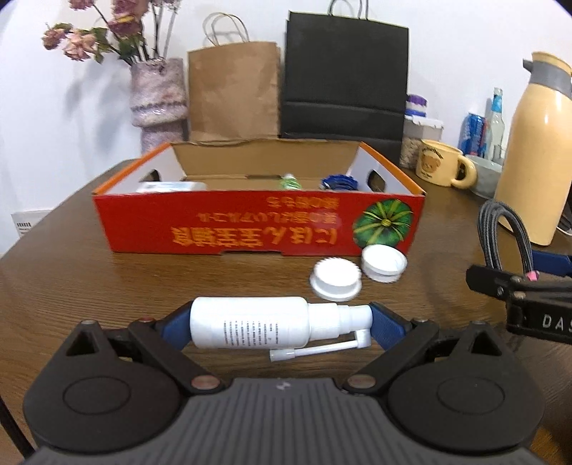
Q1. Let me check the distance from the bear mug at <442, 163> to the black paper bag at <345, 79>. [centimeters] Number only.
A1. 25.0

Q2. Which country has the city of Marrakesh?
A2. Marrakesh is in Morocco.

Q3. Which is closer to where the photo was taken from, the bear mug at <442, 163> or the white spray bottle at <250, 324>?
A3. white spray bottle

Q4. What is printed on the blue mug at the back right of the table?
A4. The mug at the back right is yellow, not blue.

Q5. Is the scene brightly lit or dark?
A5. Brightly lit

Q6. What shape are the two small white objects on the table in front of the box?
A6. Round, like discs

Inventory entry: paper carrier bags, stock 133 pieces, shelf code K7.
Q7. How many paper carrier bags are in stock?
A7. 133 pieces

